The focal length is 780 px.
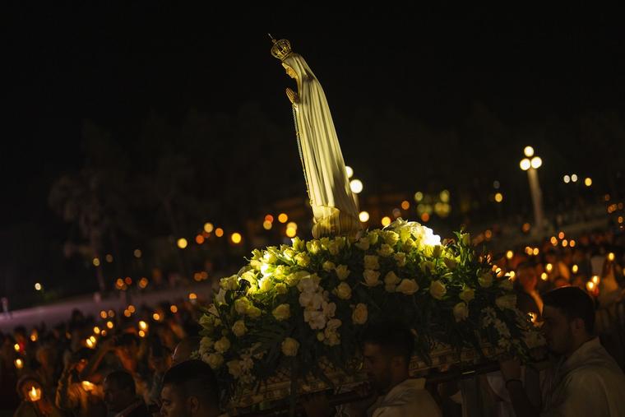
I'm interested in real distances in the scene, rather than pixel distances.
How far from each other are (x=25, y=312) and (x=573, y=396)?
43541 mm

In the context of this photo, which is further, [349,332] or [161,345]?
[161,345]

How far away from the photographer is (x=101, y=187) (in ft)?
193

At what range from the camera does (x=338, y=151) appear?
750 cm

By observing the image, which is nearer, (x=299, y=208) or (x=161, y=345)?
(x=161, y=345)

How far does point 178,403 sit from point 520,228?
3579 cm

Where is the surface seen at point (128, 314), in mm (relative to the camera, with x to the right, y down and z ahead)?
(-5527, 3190, 23375)

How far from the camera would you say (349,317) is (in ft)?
17.7

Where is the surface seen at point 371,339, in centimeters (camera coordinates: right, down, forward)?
(36, 80, 474)

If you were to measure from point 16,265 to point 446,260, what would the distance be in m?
65.2

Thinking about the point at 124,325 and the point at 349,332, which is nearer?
the point at 349,332

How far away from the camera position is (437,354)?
214 inches

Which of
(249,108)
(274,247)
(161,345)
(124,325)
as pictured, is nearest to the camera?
(274,247)

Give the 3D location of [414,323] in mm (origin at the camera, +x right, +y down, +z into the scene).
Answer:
(712, 801, 5406)

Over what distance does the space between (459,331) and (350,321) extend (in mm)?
776

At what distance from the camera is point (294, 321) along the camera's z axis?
212 inches

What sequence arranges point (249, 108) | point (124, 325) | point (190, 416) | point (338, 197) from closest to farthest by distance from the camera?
point (190, 416), point (338, 197), point (124, 325), point (249, 108)

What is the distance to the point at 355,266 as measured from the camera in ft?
18.5

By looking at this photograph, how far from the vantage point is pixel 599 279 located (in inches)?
475

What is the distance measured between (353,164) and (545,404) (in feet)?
211

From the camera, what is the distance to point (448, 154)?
71.2 meters

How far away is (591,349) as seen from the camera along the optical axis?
5.04m

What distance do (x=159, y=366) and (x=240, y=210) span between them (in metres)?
52.8
